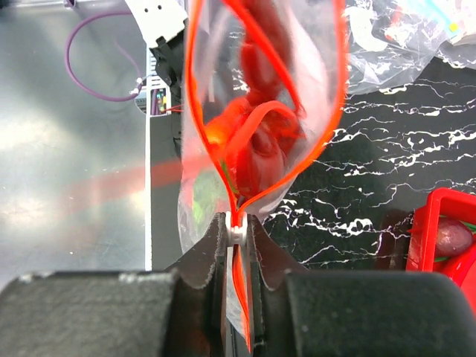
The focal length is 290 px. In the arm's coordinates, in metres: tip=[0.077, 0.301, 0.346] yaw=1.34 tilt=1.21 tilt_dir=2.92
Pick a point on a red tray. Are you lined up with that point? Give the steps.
Red tray: at (451, 204)
Spot straight below the gripper: (237, 219)
Error right in the picture ≈ 0.306 m
Error up in the picture ≈ 0.076 m
Picture right, in the arm's axes = (cos(yaw), sin(yaw)) = (cos(1.34), sin(1.34)) = (0.229, 0.973)
Picture up, in the arm's axes = (-sin(yaw), cos(yaw)) = (-0.973, 0.229)
Move = error right · picture right + error up · picture up = 0.306 · (0.229, 0.973) + 0.076 · (-0.973, 0.229) = (-0.004, 0.315) m
New position = tip + move = (0.077, 0.301) + (-0.004, 0.315) = (0.073, 0.616) m
Length of the move = √((-0.004)² + 0.315²) = 0.315 m
Lined up (within 0.02 m)? 0.315 ≥ 0.02, so no
